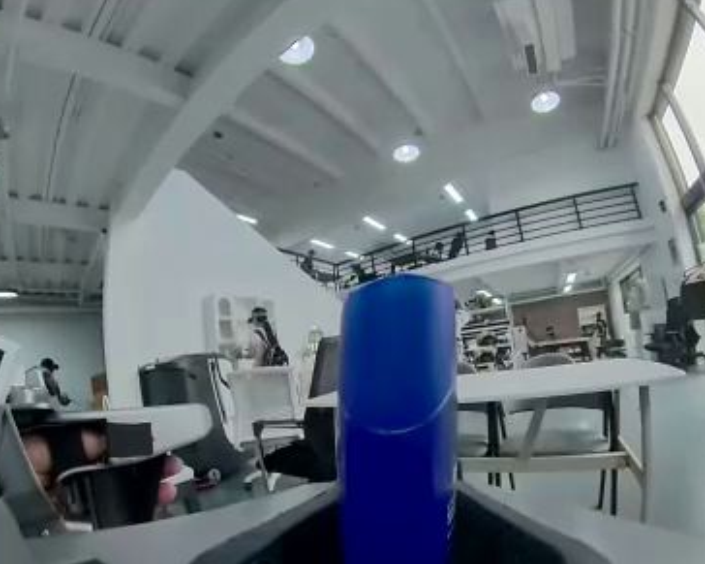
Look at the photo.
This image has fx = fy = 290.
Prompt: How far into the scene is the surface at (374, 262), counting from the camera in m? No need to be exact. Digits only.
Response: 7.2

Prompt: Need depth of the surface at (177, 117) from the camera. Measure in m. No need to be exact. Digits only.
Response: 1.5

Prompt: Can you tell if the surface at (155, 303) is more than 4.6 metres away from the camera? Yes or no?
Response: No.

